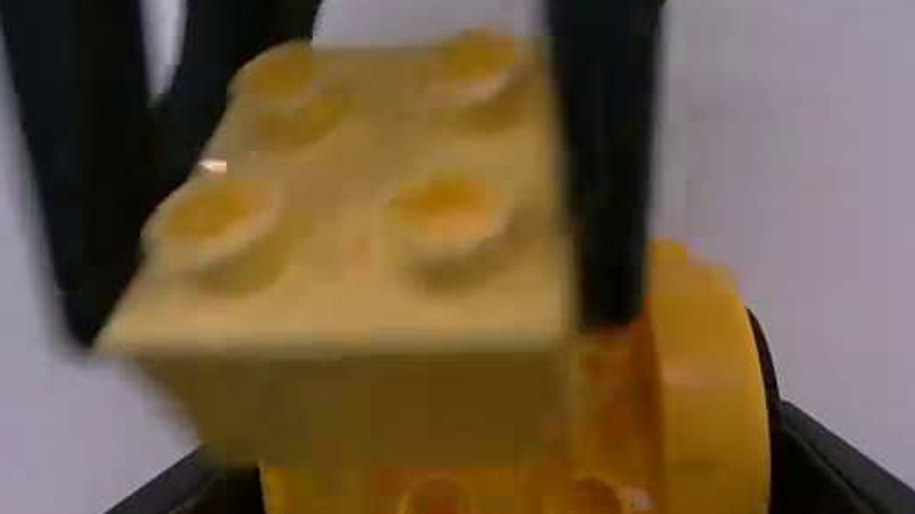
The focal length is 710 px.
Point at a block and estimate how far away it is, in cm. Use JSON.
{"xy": [353, 292], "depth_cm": 4.9}
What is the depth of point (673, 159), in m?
0.14
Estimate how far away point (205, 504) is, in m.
0.07
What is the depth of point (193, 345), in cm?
4.8
